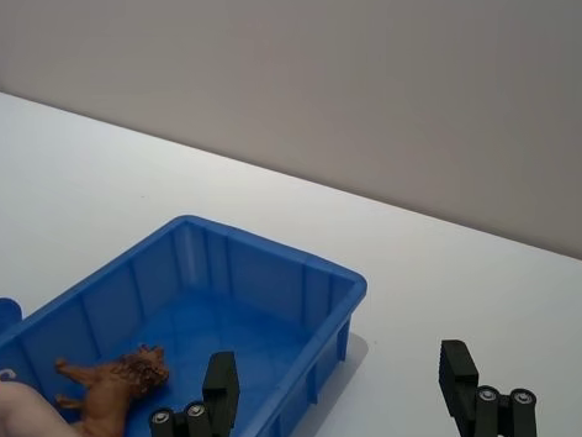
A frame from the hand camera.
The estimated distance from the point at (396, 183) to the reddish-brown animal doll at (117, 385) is 0.374 meters.
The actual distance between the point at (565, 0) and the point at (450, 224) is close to 0.240 meters.
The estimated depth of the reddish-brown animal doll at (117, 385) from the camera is 0.322 meters.
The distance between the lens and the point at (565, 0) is 0.400 meters.
